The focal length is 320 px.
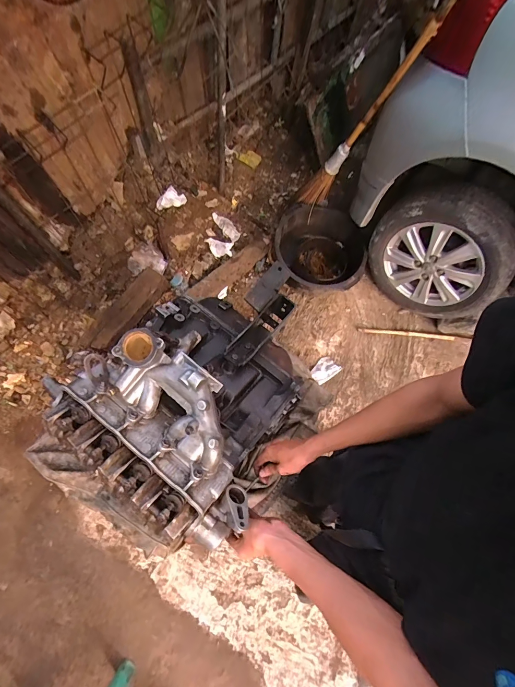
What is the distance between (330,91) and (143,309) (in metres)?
1.39

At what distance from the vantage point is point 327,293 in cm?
158.8

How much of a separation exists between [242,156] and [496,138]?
121.5 cm

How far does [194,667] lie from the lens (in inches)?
38.17

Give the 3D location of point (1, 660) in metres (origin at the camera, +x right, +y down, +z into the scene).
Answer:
(-0.835, 1.041, 0.975)

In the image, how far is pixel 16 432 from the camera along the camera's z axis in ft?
4.14

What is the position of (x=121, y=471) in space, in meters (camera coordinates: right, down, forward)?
(-0.223, 0.215, 0.517)

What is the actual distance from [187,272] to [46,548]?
1244 mm

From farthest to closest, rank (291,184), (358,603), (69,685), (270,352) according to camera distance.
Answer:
(291,184) > (69,685) > (270,352) > (358,603)

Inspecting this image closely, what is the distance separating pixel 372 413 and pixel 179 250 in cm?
134.3

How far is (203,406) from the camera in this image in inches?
19.55

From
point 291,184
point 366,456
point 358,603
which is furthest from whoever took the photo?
point 291,184

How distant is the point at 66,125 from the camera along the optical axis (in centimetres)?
104.1

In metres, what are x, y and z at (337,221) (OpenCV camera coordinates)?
(0.385, -0.565, 1.593)

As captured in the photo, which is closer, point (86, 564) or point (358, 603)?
point (358, 603)

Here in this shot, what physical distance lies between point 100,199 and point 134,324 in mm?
503

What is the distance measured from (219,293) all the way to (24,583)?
1335 mm

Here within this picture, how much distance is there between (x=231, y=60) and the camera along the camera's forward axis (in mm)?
1368

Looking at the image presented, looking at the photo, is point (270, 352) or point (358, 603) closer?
point (358, 603)

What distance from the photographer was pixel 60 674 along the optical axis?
37.79 inches

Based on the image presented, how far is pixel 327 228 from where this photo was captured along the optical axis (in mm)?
1637

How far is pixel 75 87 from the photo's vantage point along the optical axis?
1.00 m
